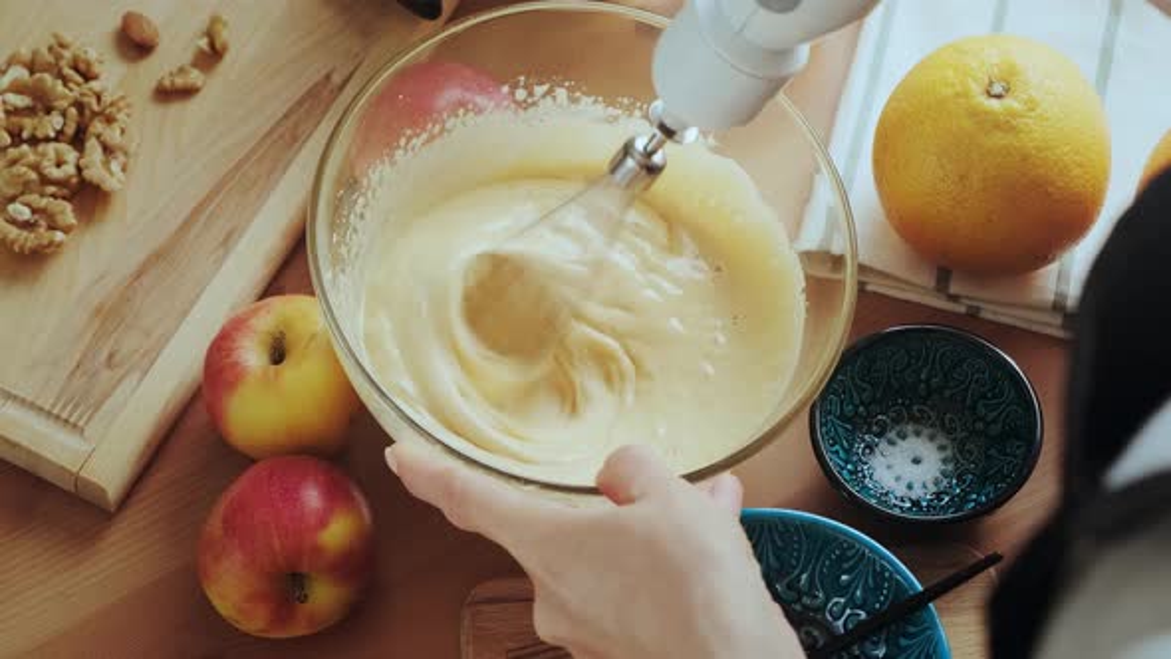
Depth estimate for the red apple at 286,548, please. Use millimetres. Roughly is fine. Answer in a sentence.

I'd estimate 752 mm.

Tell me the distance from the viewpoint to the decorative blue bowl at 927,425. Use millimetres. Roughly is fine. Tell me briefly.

Looks like 823 mm.

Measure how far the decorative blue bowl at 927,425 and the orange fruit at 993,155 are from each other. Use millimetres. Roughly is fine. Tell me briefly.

Close to 117 mm.

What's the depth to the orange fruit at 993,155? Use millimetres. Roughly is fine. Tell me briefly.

782 mm.

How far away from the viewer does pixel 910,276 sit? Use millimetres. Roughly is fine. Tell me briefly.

Approximately 838 mm.

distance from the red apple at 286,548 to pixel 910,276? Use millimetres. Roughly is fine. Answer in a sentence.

It comes to 284 mm.

